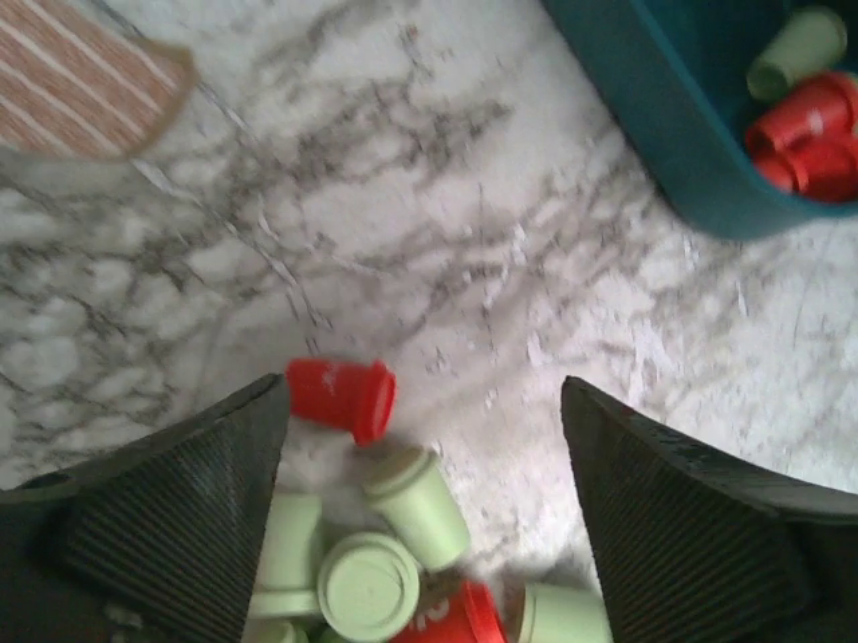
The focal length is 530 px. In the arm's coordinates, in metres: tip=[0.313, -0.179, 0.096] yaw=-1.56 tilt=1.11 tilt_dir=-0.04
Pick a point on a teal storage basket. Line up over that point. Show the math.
Teal storage basket: at (665, 60)
Spot straight below the gripper: (394, 405)
Offset right in the picture ≈ 0.111 m
Offset up in the picture ≈ 0.142 m
Picture right, in the arm's axes = (cos(yaw), sin(yaw)) = (cos(-1.56), sin(-1.56)) = (0.011, -1.000)
Picture up, in the arm's axes = (-sin(yaw), cos(yaw)) = (1.000, 0.011)
Move = offset right * picture right + offset up * picture up = 0.111 * (0.011, -1.000) + 0.142 * (1.000, 0.011) = (0.143, -0.109) m
New position = tip + move = (0.313, -0.179) + (0.143, -0.109) = (0.456, -0.288) m
Distance to move = sqrt(0.143^2 + (-0.109)^2) = 0.180 m
Already lined up (within 0.02 m)? 0.180 >= 0.02, so no
